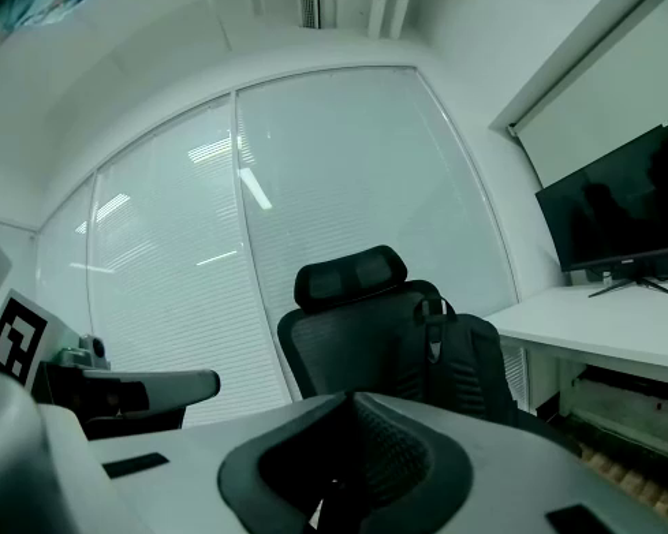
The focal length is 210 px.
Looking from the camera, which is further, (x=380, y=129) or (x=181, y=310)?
(x=380, y=129)

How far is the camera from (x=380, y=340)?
600 millimetres

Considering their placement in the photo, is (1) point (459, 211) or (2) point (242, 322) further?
(1) point (459, 211)

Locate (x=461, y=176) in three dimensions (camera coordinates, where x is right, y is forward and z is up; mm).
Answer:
(661, 948, 493)

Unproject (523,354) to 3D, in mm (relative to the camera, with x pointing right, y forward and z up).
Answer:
(1030, 796, -451)

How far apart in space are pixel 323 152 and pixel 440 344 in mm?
981

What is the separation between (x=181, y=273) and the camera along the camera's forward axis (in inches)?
34.11

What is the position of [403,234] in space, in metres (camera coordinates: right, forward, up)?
(0.309, 0.890, 0.150)

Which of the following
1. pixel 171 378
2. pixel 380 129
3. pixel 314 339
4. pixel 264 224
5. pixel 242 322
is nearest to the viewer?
pixel 171 378

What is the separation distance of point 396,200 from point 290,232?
508mm

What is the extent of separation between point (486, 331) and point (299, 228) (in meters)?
0.780

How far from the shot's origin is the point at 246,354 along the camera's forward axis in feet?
2.595

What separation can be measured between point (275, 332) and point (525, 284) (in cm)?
125.4

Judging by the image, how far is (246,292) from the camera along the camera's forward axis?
0.841 m

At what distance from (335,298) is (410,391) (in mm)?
358

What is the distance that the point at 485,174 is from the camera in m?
0.937

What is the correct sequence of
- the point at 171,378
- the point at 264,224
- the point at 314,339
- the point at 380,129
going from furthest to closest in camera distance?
the point at 380,129 → the point at 264,224 → the point at 314,339 → the point at 171,378

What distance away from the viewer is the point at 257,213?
91.6cm

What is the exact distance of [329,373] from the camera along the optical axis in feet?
1.902

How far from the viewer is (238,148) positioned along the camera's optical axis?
99.1cm

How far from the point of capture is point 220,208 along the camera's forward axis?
921 millimetres

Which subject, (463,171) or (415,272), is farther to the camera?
(463,171)

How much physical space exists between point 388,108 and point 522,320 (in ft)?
4.147
